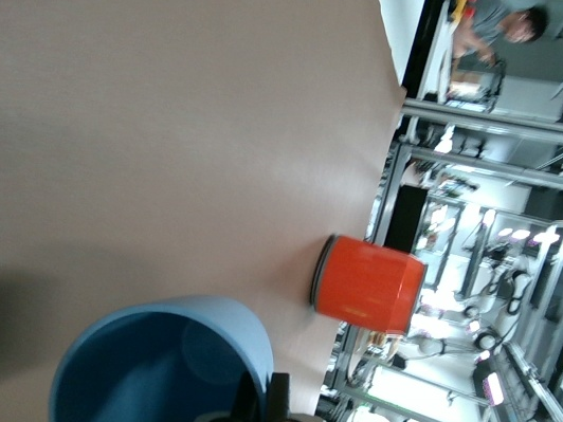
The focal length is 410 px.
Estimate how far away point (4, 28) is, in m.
0.180
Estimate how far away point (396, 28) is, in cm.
90.5
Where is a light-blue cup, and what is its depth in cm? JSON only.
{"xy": [164, 363], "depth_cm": 21.2}
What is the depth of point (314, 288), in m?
0.833
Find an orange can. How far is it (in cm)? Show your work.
Pixel: (366, 285)
Edges: (315, 271), (416, 299)
Span in pixels = sqrt((416 - 315)**2 + (299 - 271)**2) = 105 px
Actual span ~ 20.1 cm
Depth = focal length * actual span / span in pixels = 410 * 20.1 / 105 = 78.5 cm
